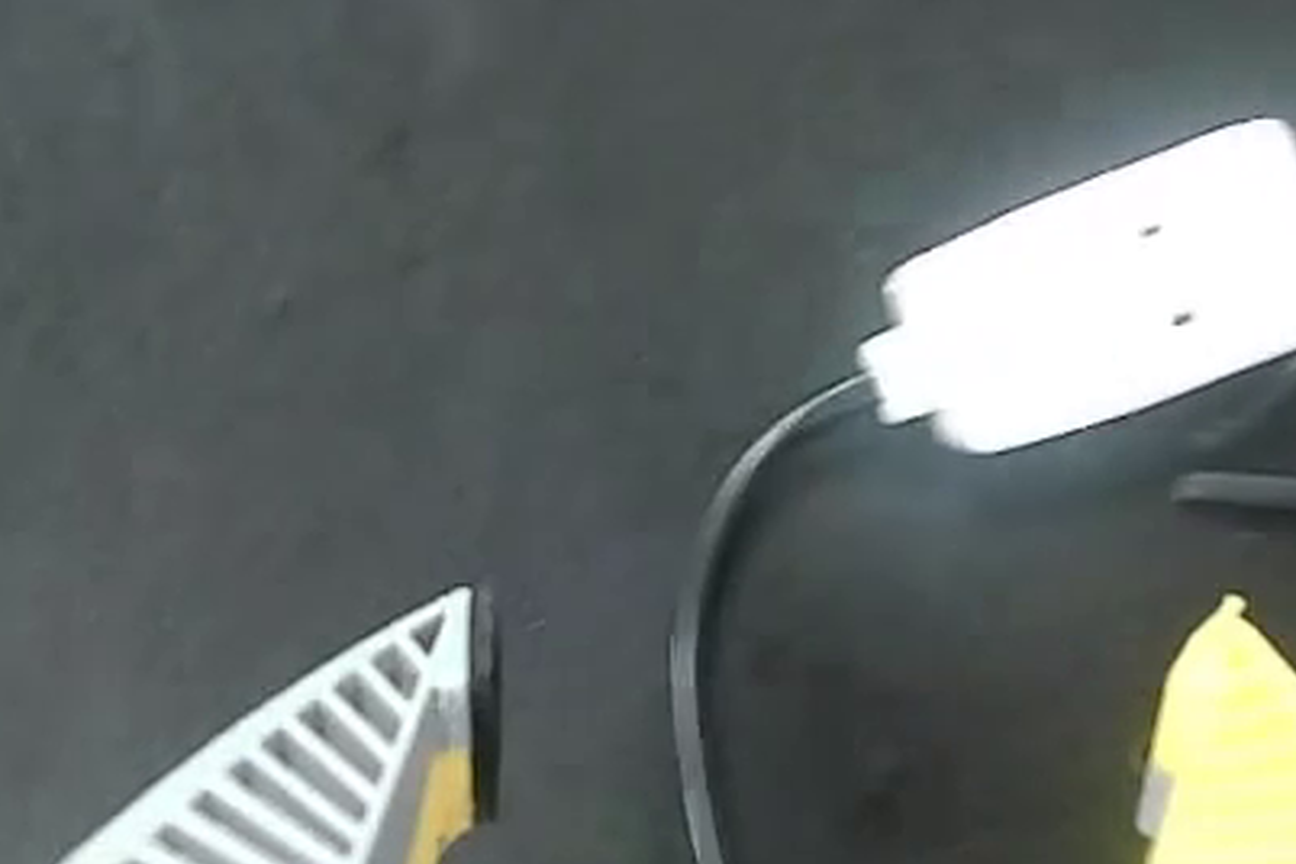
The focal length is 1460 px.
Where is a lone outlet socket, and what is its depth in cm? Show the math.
Location: (1113, 285)
Opposite edges: (1055, 195), (1141, 411)
Apparent size = sqrt((1141 - 1055)^2 + (411 - 195)^2) = 232 px
Actual size: about 2.9 cm
Distance from the camera = focal length * actual size / apparent size = 1460 * 2.9 / 232 = 18.2 cm
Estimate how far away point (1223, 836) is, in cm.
9.3
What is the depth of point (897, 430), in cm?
19.9
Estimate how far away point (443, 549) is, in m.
0.19
